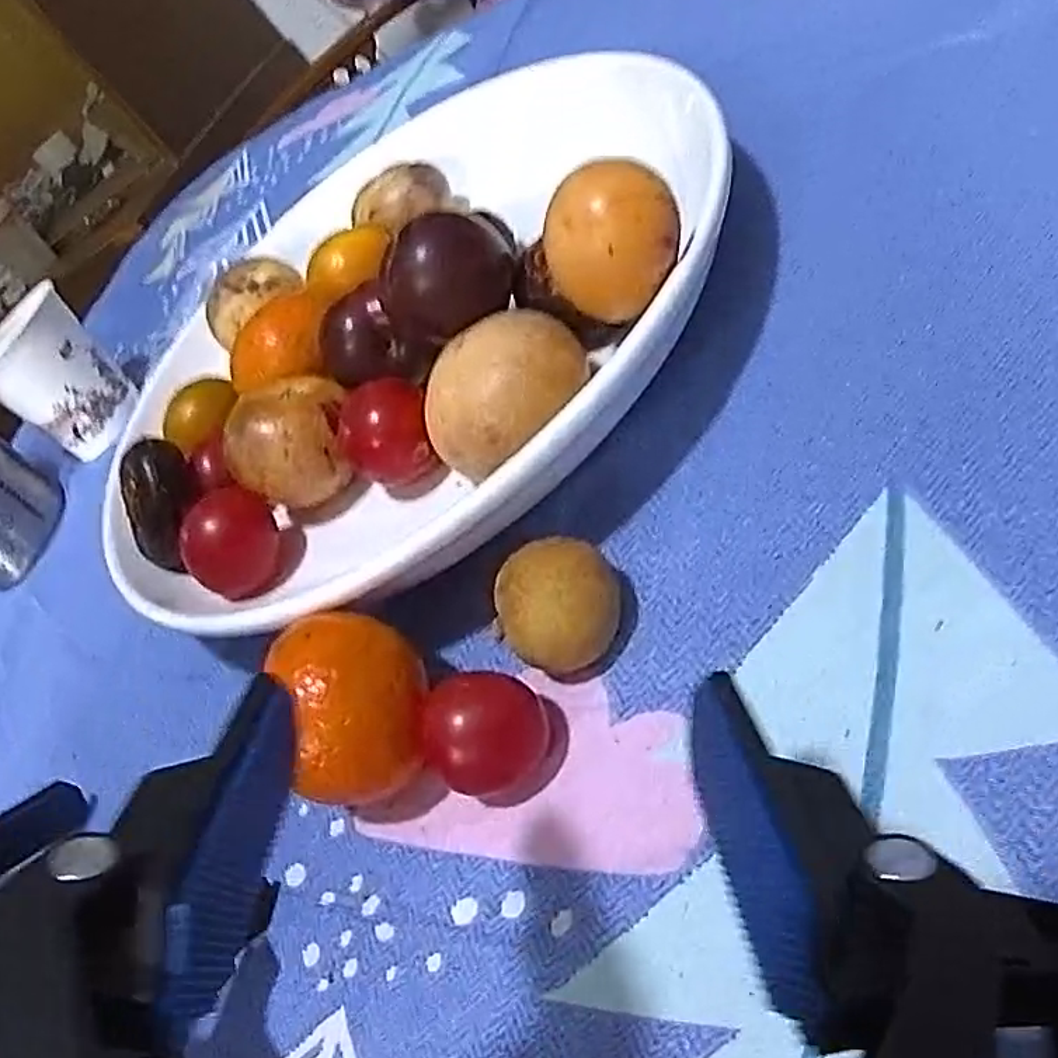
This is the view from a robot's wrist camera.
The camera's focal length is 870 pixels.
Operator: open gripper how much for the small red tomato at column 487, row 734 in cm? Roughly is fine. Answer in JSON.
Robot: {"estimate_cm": 3}
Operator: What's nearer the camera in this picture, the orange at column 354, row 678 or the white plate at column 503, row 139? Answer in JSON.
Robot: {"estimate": "orange"}
